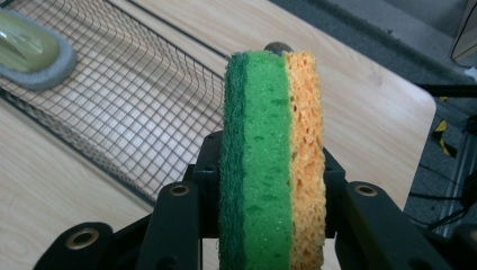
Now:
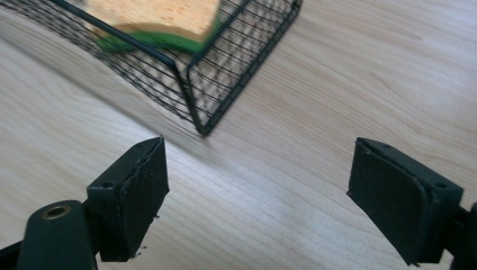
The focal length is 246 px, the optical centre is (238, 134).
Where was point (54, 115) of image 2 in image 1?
[75, 192]
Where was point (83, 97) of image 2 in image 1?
[94, 179]
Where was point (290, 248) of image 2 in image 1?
out of view
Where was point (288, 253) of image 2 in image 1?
out of view
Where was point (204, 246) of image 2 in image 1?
out of view
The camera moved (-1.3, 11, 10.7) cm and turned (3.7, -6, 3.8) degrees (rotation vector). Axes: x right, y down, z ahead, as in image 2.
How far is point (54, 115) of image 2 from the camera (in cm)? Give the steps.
Match in image 1: (75, 192)
Lens distortion: small
Without the rotation = (75, 192) rotated by (-3.7, 6, -3.8) degrees = (112, 215)
Shift in y = 215 - 115 = 100 px
Pixels from centre = 215 - 134 = 81 px
Depth = (focal length * move down - pixels from centre * move ahead) / shift = (246 * 11 - 81 * 10.7) / 100 = (2706 - 866.7) / 100 = 1839.3 / 100 = 18.4 cm
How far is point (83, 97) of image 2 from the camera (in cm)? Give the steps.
Match in image 1: (94, 179)
Lens distortion: small
Without the rotation = (94, 179) rotated by (-3.7, 6, -3.8) degrees = (128, 201)
Shift in y = 201 - 97 = 104 px
Pixels from centre = 201 - 134 = 67 px
Depth = (focal length * move down - pixels from centre * move ahead) / shift = (246 * 11 - 67 * 10.7) / 104 = (2706 - 716.9) / 104 = 1989.1 / 104 = 19.1 cm
